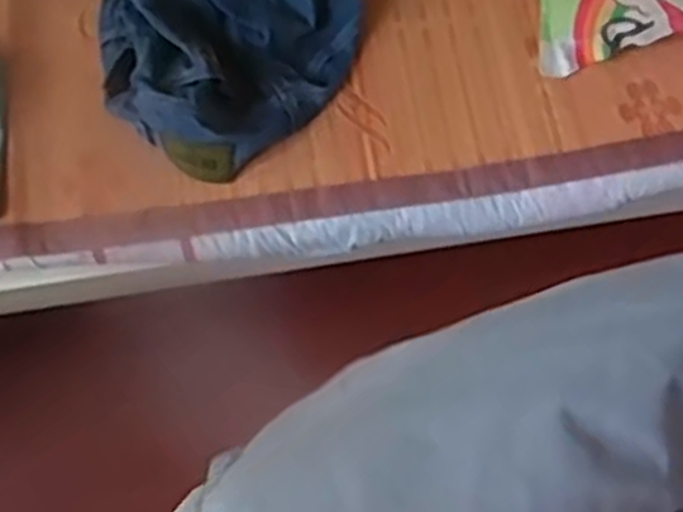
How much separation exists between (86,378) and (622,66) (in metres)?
1.03

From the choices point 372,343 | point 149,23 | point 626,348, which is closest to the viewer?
point 626,348

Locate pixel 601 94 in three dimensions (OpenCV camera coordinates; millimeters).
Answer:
(309, -193, 1074)

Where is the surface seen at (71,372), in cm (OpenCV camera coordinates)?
(-46.6, 19.8, 157.4)

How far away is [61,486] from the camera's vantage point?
1.62 metres

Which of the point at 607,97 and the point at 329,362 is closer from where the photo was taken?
the point at 607,97

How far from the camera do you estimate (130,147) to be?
41.07 inches

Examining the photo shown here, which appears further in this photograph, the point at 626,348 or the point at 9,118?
the point at 9,118

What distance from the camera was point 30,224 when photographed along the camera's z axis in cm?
100.3

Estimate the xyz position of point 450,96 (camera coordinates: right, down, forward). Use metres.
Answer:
(0.131, -0.192, 1.081)

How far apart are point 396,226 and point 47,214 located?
0.39m

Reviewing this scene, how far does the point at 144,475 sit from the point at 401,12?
3.164 feet

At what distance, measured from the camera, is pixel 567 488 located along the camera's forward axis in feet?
1.09

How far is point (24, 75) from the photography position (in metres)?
1.07

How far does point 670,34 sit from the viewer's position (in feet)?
3.46

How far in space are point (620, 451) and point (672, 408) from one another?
25 mm

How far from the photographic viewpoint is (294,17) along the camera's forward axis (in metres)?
1.05

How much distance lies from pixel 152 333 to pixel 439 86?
73.6 cm

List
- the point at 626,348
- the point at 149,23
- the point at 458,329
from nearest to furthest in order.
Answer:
the point at 626,348
the point at 458,329
the point at 149,23

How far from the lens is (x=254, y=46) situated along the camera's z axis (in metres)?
1.03

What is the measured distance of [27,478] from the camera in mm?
1599

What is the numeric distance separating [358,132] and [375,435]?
0.73 meters

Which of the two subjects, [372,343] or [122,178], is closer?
[122,178]
